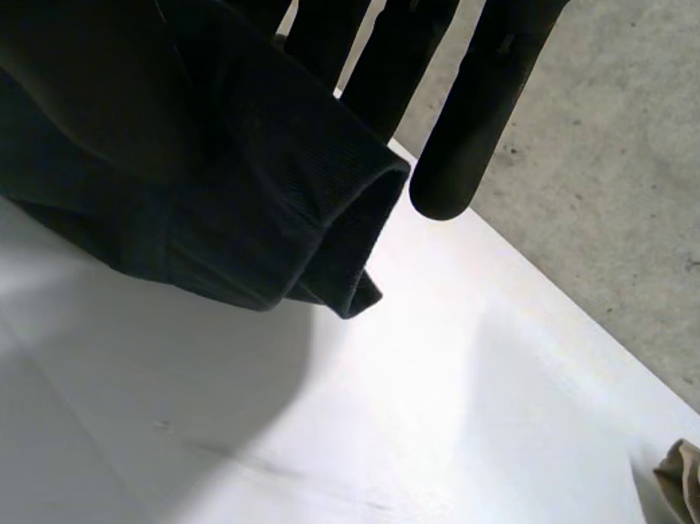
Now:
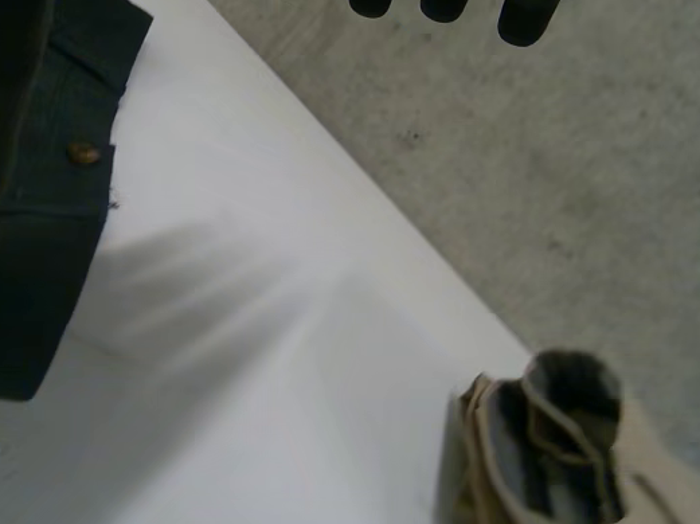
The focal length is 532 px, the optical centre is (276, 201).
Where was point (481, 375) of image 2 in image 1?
[681, 443]
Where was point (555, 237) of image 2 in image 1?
[695, 254]
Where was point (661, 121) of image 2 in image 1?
out of view
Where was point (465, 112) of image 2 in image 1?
[571, 120]
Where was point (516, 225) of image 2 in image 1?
[644, 243]
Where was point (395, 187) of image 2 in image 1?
[493, 209]
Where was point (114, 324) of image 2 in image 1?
[267, 424]
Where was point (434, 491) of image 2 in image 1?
out of view
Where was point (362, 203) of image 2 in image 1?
[466, 231]
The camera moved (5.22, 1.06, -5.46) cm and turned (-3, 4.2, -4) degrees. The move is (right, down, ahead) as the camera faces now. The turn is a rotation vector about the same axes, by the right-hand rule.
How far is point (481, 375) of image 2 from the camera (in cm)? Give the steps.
Same point in image 1: (681, 443)
Lens distortion: small
Without the rotation = (681, 443) rotated by (3, -4.2, 4) degrees = (599, 424)
Disparity in x = 599 − 481 = 118 px
Pixels from centre = 599 − 276 = 323 px
Depth = (focal length × move right − pixels from centre × move ahead) / disparity = (532 × 5.22 − 323 × (-5.46)) / 118 = (2777.04 − (-1763.58)) / 118 = 4540.62 / 118 = 38.5 cm
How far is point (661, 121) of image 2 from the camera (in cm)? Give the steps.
Same point in image 1: out of view, so can't triangulate
Estimated depth ≈ 54.4 cm
